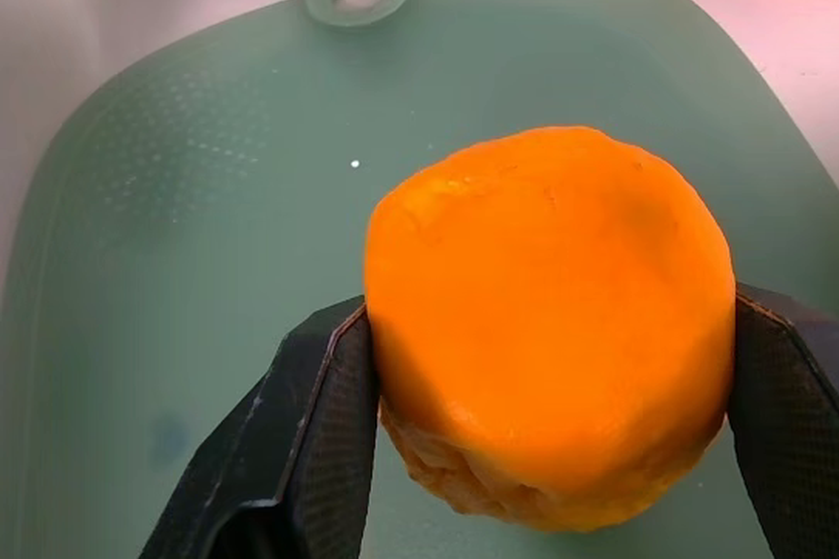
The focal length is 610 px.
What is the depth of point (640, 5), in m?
0.190
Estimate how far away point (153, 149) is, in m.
0.174
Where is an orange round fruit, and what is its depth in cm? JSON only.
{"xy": [550, 311], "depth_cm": 8.0}
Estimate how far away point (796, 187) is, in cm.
15.8
